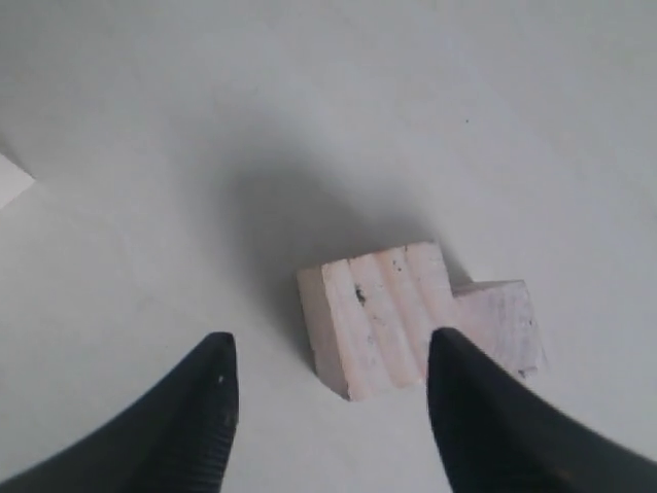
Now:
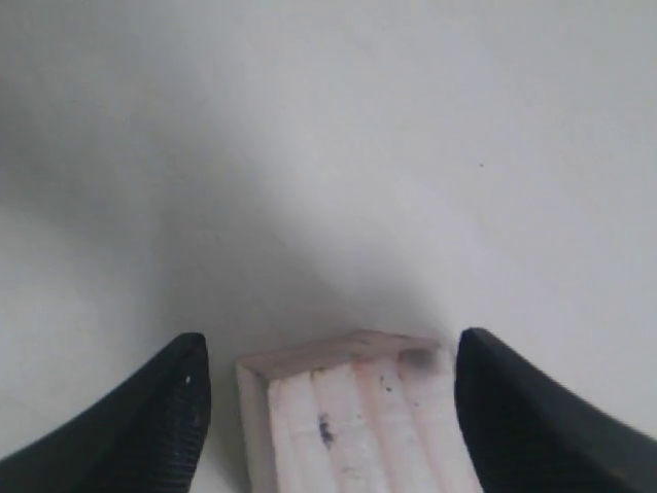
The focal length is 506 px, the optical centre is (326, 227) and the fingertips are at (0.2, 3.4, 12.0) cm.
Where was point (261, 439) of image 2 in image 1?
[316, 303]
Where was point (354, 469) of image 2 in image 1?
[380, 319]
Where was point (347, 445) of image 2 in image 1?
[374, 303]
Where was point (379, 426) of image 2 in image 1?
[395, 292]
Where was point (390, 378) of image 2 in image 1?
[400, 262]
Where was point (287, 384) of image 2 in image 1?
[333, 266]
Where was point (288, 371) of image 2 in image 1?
[332, 260]
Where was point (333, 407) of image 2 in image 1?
[363, 279]
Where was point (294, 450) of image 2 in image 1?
[341, 306]
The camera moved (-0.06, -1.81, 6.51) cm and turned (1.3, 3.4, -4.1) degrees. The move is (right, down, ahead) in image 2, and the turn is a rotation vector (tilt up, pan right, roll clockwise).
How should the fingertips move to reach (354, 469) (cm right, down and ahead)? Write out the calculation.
Match in image 1: (380, 319)
Lens distortion: small
Corrected for the turn = (380, 319) rotated by (-1.3, -3.4, 4.1) degrees = (343, 333)
Parallax in y = 333 − 469 = -136 px
Pixels from centre = 333 − 227 = 106 px
Depth = (focal length × move down − pixels from centre × move ahead) ÷ parallax = (506 × (-1.81) − 106 × 6.51) ÷ (-136) = (-915.86 − 690.06) ÷ (-136) = -1605.92 ÷ (-136) = 11.8 cm
Right of the camera = (x − centre x) × depth ÷ focal length = (354 − 326) × 11.8 ÷ 506 = 0.7 cm
Down from the camera = (y − centre y) × depth ÷ focal length = (469 − 227) × 11.8 ÷ 506 = 5.6 cm
Offset = (right, down, depth) − fingertips = (0.7, 5.6, 11.8) − (0.2, 3.4, 12.0) = (0.5, 2.2, -0.2) cm
Between the fingers? no
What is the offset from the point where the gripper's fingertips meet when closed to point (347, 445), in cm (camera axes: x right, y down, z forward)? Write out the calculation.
Match in image 1: (374, 303)
Lens distortion: small
Corrected for the turn = (374, 303) rotated by (-1.3, -3.4, 4.1) degrees = (338, 317)
Parallax in y = 317 − 445 = -128 px
Pixels from centre = 317 − 227 = 90 px
Depth = (focal length × move down − pixels from centre × move ahead) ÷ parallax = (506 × (-1.81) − 90 × 6.51) ÷ (-128) = (-915.86 − 585.9) ÷ (-128) = -1501.76 ÷ (-128) = 11.7 cm
Right of the camera = (x − centre x) × depth ÷ focal length = (347 − 326) × 11.7 ÷ 506 = 0.5 cm
Down from the camera = (y − centre y) × depth ÷ focal length = (445 − 227) × 11.7 ÷ 506 = 5.0 cm
Offset = (right, down, depth) − fingertips = (0.5, 5.0, 11.7) − (0.2, 3.4, 12.0) = (0.3, 1.6, -0.3) cm
Between the fingers? maybe
